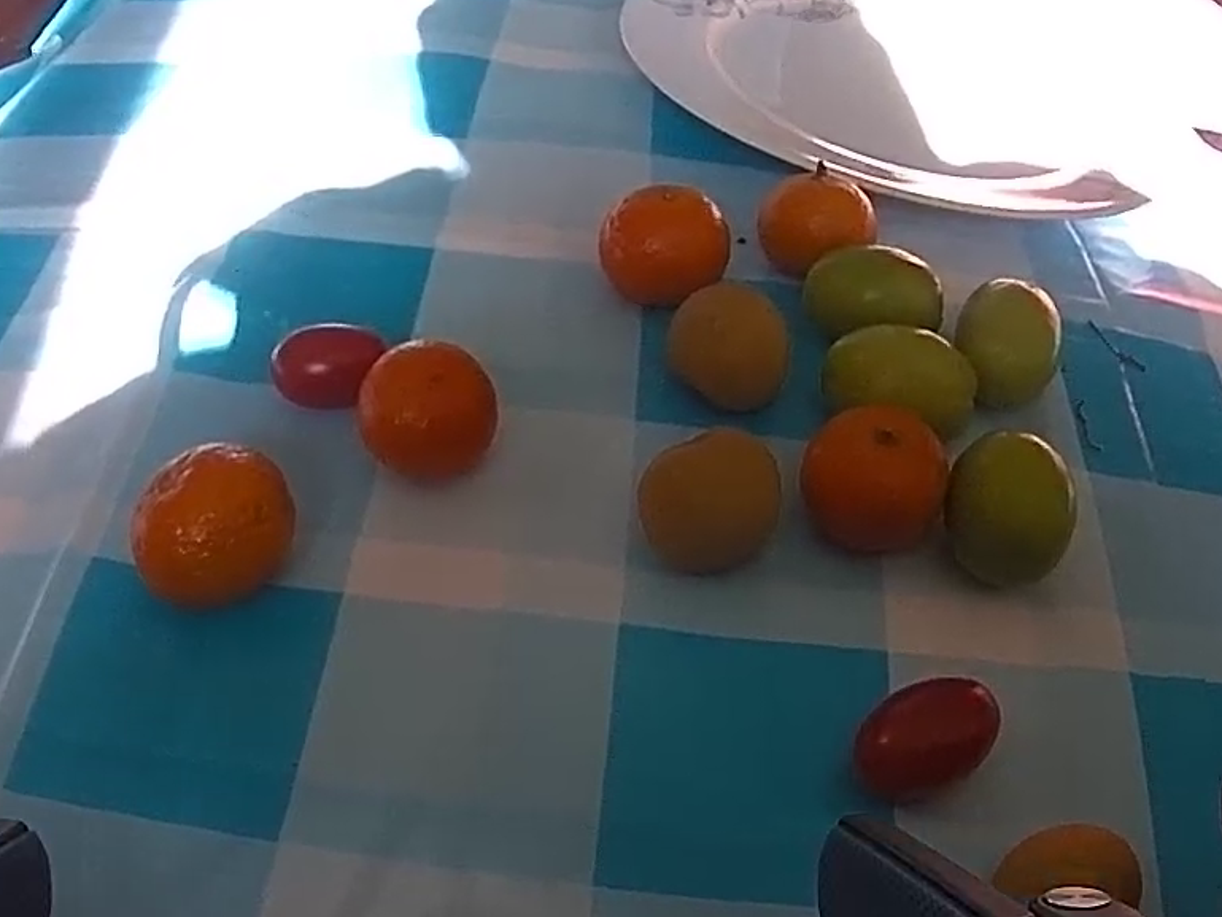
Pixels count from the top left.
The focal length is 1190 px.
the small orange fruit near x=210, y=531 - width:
34 mm.
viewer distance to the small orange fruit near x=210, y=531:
225 mm.
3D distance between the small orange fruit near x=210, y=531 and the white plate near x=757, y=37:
285 mm.
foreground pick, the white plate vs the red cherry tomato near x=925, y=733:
The red cherry tomato.
